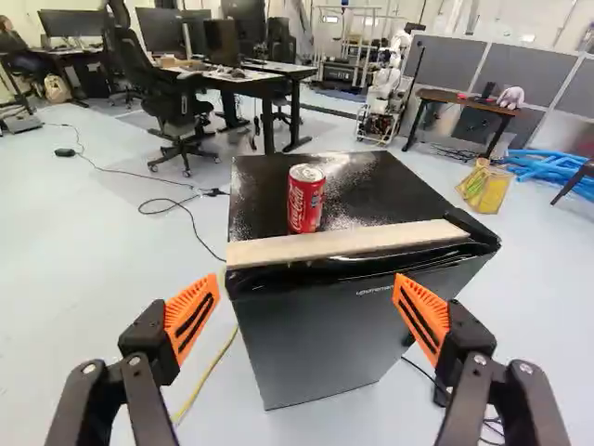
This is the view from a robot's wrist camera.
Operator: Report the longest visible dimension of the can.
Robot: 4.6 inches or so.
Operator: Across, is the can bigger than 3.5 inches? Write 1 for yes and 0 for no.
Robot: 0
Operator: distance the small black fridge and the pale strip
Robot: 10.2 inches or so.
